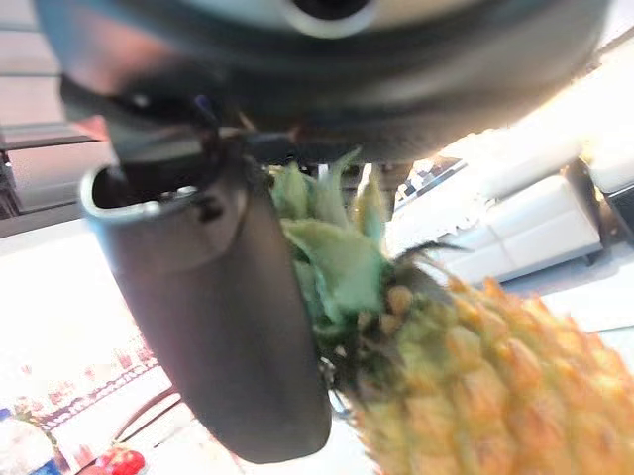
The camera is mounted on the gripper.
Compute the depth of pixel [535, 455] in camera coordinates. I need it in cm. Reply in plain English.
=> Looking through the camera, pixel [535, 455] is about 6.4 cm away.
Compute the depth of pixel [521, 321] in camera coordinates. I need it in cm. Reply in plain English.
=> Looking through the camera, pixel [521, 321] is about 8.1 cm away.
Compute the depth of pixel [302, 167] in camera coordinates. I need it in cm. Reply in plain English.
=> Looking through the camera, pixel [302, 167] is about 7.7 cm away.
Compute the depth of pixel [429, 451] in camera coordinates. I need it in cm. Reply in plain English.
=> Looking through the camera, pixel [429, 451] is about 7.1 cm away.
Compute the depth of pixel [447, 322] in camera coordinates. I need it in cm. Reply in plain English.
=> Looking through the camera, pixel [447, 322] is about 7.9 cm away.
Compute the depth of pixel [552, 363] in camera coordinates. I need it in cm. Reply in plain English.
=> Looking through the camera, pixel [552, 363] is about 7.4 cm away.
